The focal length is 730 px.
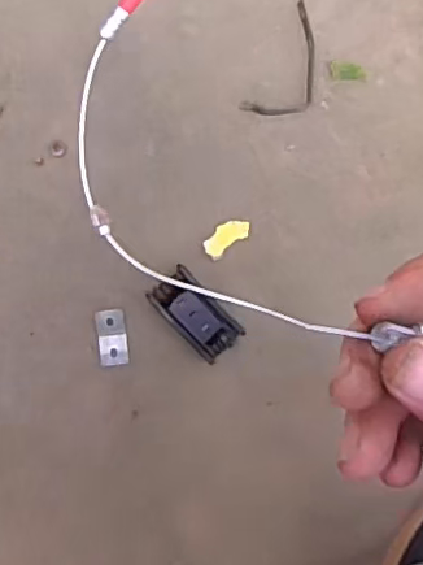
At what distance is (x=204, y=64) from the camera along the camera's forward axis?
26.35 inches

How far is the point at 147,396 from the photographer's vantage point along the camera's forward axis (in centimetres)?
68.8

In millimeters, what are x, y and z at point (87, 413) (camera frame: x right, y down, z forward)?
(-115, 117, 685)

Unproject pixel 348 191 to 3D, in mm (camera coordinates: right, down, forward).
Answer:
(127, -87, 688)

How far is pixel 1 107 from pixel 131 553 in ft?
1.392

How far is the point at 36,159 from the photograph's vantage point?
0.667 m

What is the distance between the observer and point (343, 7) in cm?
67.8

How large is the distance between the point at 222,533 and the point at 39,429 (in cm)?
19.0

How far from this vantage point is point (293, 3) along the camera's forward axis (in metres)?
0.674

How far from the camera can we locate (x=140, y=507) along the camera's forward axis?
689 mm

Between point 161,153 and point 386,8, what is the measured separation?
0.254 metres

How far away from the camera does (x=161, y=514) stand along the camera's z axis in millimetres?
692

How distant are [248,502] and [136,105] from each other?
378 millimetres

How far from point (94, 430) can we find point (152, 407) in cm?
5.7

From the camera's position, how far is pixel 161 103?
678 millimetres

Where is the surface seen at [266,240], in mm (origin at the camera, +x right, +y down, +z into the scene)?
(50, -41, 685)

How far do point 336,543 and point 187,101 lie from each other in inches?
16.53

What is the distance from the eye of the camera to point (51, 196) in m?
0.672
